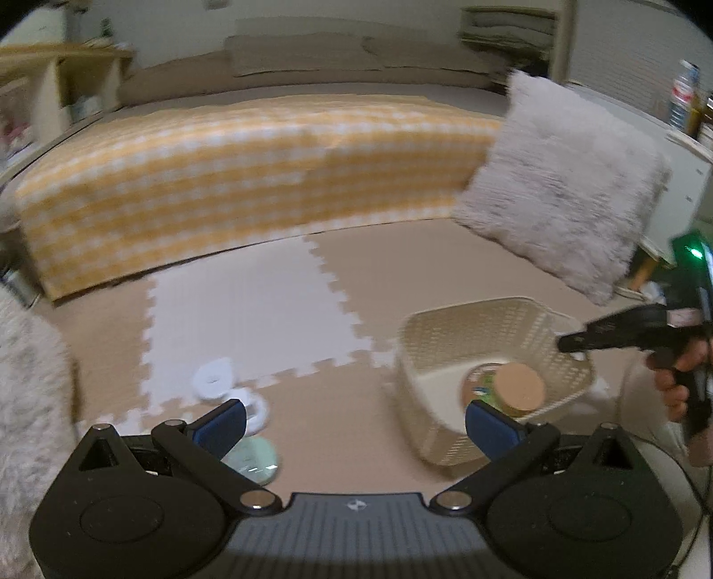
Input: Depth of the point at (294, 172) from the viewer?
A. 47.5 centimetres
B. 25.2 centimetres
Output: A
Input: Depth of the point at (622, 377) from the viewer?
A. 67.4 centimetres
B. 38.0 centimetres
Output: B
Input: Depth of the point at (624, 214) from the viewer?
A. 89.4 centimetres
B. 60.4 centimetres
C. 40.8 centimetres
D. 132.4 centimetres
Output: C
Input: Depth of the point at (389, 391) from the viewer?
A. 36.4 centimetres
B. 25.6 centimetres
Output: A
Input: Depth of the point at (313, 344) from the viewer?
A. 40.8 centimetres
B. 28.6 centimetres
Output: A
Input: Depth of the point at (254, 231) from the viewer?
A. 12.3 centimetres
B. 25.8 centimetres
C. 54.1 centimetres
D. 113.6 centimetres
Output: C
